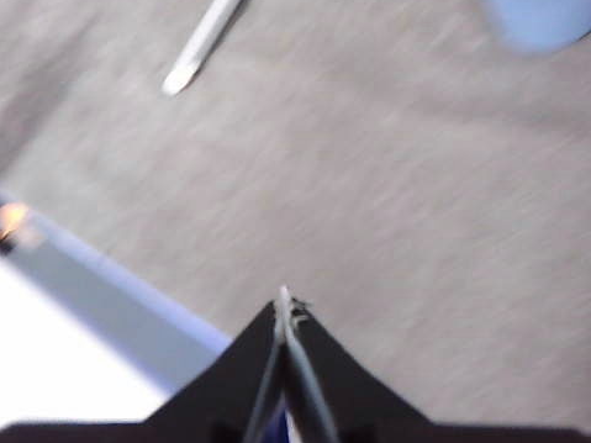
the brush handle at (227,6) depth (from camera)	44 centimeters
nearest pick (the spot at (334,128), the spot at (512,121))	the spot at (512,121)
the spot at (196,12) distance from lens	46 centimeters
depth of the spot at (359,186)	33 centimeters
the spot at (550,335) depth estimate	26 centimeters
